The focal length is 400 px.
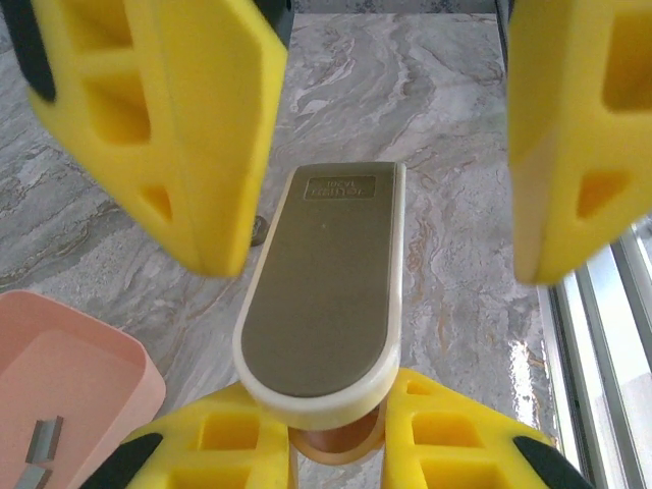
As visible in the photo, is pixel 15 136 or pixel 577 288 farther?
pixel 15 136

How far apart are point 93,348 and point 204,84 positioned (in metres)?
0.276

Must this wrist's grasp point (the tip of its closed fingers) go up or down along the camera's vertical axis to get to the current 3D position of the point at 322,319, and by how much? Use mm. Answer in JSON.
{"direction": "up", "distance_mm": 23}

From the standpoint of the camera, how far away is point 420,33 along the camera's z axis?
512mm

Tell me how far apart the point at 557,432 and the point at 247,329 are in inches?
9.00

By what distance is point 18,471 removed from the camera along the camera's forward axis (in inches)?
8.98

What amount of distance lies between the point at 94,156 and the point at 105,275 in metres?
0.292

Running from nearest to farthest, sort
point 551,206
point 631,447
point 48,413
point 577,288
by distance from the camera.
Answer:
point 551,206 → point 631,447 → point 48,413 → point 577,288

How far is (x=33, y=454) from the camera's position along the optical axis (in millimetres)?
231

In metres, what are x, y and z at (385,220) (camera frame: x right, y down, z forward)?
(0.010, -0.005, 0.077)

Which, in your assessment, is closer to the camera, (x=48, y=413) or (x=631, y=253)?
(x=48, y=413)

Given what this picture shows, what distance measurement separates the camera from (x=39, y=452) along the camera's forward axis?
231mm

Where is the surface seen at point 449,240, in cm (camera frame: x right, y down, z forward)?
(9.1, -0.3, 30.7)

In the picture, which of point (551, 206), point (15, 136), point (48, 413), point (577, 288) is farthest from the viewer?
point (15, 136)

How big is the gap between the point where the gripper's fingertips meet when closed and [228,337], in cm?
19.5

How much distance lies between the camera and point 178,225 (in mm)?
62

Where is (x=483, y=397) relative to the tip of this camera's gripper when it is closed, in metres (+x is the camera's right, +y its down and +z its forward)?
(0.089, 0.055, 0.142)

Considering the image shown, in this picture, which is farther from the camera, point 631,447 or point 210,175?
point 631,447

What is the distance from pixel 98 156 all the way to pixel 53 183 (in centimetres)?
40.4

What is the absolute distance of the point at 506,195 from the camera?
0.332 m

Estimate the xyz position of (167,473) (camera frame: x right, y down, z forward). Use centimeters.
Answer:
(-2.2, 3.1, 5.4)

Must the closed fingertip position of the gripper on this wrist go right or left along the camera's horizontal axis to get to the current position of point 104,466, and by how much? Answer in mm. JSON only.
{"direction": "left", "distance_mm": 33}

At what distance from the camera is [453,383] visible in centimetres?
24.2

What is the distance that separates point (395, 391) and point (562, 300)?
0.791 feet

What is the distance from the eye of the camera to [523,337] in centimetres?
25.6

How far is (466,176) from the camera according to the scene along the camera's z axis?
1.142 feet

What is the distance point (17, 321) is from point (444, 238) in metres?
0.307
